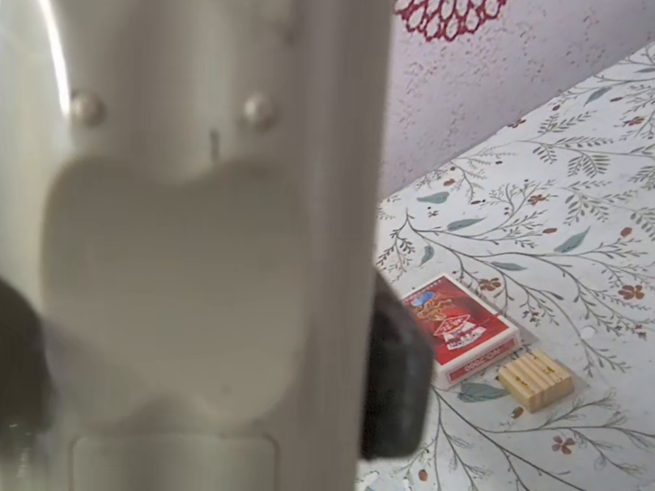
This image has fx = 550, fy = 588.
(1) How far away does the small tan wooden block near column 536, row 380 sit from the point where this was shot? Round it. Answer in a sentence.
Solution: The small tan wooden block near column 536, row 380 has a depth from the camera of 39 cm.
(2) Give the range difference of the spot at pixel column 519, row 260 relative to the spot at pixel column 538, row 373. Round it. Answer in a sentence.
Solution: Along the optical axis, the spot at pixel column 519, row 260 is offset behind the spot at pixel column 538, row 373 by 11 cm.
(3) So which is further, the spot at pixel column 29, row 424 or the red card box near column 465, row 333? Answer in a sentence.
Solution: In this photo, of the spot at pixel column 29, row 424 and the red card box near column 465, row 333, the more distant one is the red card box near column 465, row 333.
